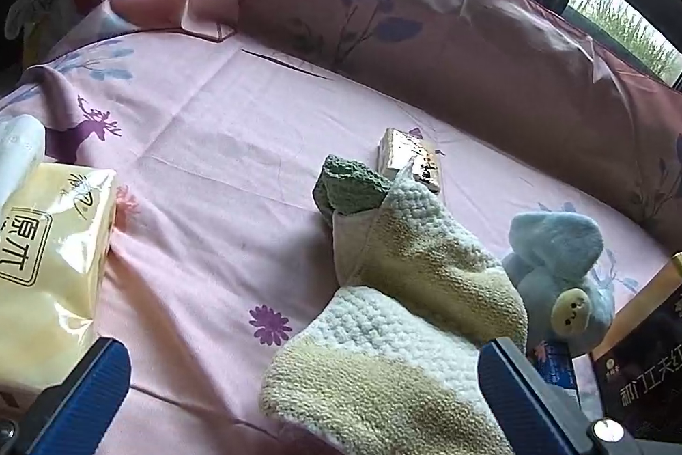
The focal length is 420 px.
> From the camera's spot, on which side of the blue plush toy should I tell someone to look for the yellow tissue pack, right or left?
Left.
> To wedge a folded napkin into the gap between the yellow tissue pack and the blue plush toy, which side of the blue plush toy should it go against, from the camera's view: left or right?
Left.
